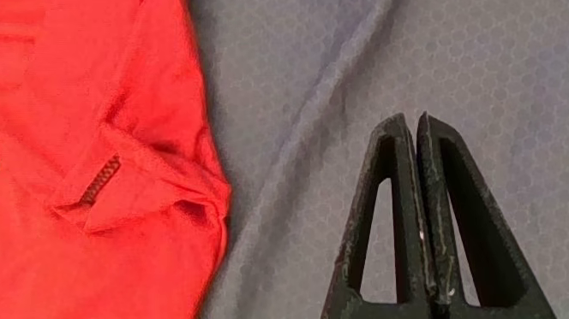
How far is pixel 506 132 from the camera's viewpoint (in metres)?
0.264

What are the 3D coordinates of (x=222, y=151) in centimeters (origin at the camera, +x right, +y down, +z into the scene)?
(-3.3, -0.5, 31.8)

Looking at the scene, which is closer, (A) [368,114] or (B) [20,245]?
(A) [368,114]

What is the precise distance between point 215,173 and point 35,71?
0.137 metres

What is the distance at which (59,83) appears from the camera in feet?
1.153

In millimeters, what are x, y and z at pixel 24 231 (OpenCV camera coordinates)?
(-154, 43, 361)

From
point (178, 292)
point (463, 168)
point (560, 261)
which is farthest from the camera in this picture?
point (178, 292)

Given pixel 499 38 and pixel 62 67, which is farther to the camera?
pixel 62 67

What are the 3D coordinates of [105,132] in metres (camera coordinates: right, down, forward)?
(-0.093, -0.015, 0.309)

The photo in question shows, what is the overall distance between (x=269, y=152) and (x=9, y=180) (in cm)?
17.2

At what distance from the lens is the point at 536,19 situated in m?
0.262

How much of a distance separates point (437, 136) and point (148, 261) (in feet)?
0.788

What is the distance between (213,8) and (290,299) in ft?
0.565

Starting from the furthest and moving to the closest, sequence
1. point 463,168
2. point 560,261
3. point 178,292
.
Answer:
point 178,292
point 560,261
point 463,168

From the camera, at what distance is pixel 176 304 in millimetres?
314

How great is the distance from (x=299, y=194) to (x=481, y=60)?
117 millimetres

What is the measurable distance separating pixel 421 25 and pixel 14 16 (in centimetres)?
26.0

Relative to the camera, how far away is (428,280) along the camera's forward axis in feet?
0.283

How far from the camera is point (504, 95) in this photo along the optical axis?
0.265 metres

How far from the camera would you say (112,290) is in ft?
1.091

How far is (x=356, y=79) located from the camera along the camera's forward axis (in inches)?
11.31

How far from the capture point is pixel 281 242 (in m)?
0.295

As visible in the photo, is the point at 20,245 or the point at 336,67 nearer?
the point at 336,67
